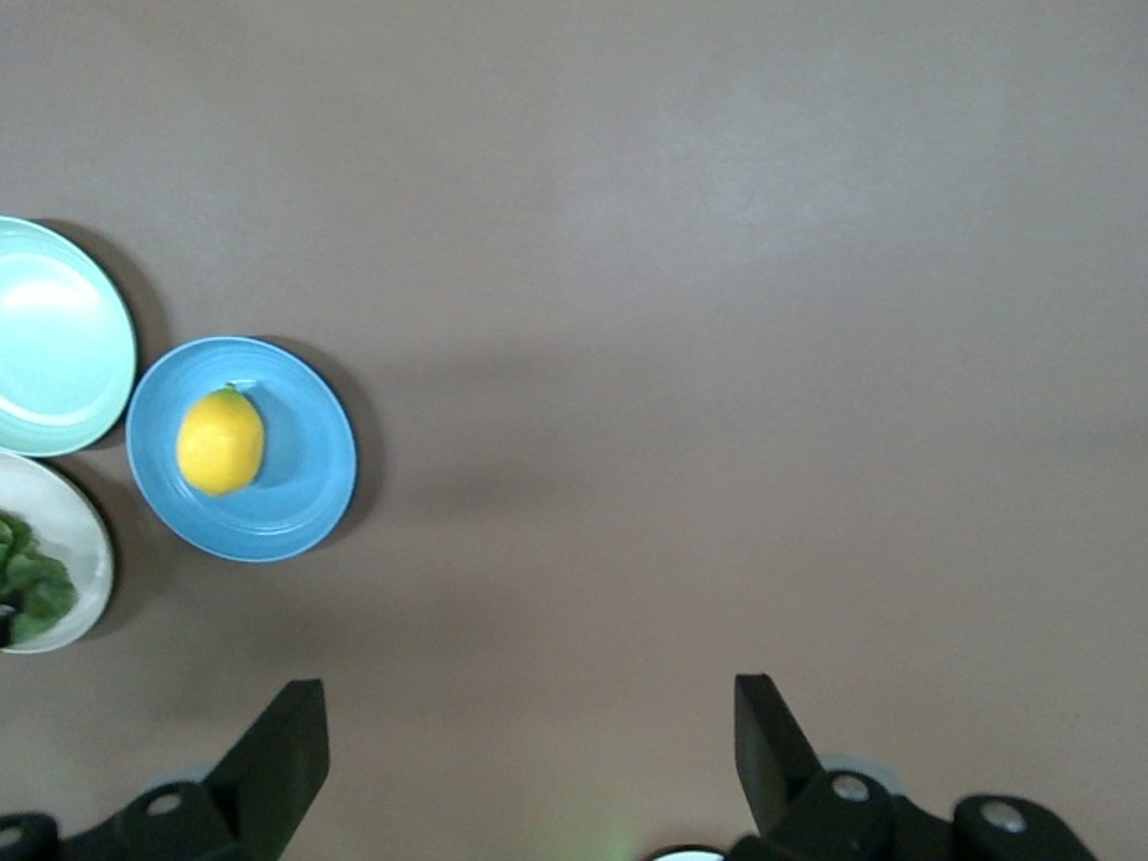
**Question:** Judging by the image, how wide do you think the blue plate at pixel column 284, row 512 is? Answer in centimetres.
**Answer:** Looks like 19.5 centimetres.

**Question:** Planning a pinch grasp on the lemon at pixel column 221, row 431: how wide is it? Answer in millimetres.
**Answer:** I'd put it at 70 millimetres.

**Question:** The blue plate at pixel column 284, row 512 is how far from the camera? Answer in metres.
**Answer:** Estimated at 0.604 metres.

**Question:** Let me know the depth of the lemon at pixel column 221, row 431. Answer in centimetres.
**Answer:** Estimated at 54.2 centimetres.

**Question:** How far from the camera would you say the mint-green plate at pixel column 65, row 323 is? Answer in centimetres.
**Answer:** It's 58.0 centimetres away.

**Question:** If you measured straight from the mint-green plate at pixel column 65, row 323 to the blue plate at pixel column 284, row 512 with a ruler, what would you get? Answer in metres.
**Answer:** I get 0.240 metres.

